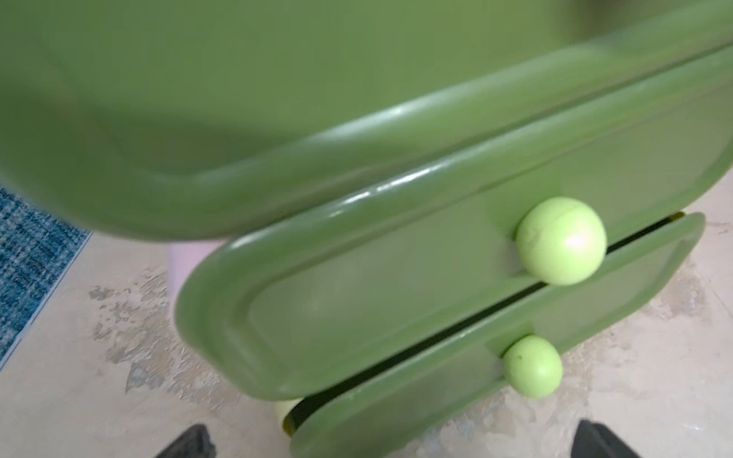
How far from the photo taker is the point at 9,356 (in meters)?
0.26

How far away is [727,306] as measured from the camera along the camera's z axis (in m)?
0.19

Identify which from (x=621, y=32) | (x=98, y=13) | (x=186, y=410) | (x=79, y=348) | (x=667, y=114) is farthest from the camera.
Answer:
(x=79, y=348)

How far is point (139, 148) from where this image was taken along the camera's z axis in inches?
2.15

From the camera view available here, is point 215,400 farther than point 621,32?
Yes

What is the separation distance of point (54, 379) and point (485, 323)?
0.26 metres

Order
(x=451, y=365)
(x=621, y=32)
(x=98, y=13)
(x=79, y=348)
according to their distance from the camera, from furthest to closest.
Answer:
(x=79, y=348), (x=451, y=365), (x=621, y=32), (x=98, y=13)

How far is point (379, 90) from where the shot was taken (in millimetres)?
60

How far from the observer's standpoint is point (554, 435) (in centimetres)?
17.0

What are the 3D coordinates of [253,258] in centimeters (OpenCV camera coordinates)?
(-2.1, 0.5, 7.4)

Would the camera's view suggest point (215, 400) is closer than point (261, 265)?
No

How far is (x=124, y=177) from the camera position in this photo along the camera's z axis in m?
0.06

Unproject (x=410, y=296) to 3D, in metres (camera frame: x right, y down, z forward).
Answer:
(0.012, 0.017, 0.102)

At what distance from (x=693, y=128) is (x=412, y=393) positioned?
4.82 inches

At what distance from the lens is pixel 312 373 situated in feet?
0.35

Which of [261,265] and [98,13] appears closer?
[98,13]

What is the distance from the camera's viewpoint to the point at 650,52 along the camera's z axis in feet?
0.24

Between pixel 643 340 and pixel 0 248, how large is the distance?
44.3cm

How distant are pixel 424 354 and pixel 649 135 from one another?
9.1 centimetres

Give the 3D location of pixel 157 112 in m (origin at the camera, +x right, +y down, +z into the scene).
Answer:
(-0.027, -0.014, 0.053)

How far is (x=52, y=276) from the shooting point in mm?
346
